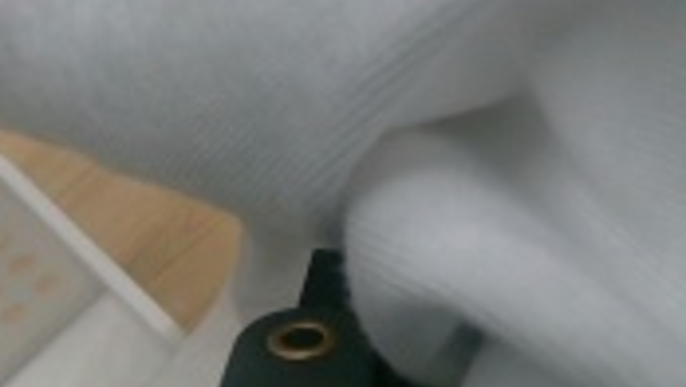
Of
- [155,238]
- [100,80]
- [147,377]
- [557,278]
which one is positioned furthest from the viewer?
[155,238]

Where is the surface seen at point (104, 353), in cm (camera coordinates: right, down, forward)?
(-8.6, 5.8, 32.7)

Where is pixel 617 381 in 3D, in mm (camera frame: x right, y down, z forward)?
(21, 14, 64)

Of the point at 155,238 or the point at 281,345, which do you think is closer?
the point at 281,345

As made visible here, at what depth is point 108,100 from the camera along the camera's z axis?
0.297 ft

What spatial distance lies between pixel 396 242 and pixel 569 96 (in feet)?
0.064

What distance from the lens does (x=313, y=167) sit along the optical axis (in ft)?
0.267

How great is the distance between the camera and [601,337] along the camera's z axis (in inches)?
2.56

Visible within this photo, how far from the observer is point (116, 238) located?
1.162 feet

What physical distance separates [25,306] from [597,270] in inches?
11.25

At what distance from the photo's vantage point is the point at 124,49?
0.086 m

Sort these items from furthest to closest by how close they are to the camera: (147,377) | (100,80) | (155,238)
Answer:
(155,238) → (147,377) → (100,80)

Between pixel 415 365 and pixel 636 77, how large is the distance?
0.108 feet

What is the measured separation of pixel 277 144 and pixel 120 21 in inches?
0.80

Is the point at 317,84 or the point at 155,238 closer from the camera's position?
the point at 317,84

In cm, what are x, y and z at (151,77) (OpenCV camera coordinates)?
(-1.9, -1.2, 8.6)

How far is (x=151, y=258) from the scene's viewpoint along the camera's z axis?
0.345 meters

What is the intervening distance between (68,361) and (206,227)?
0.229 feet

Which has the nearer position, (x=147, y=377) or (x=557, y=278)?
(x=557, y=278)

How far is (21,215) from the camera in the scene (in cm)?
29.4

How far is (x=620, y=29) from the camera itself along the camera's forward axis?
6.4cm

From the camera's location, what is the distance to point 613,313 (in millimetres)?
66
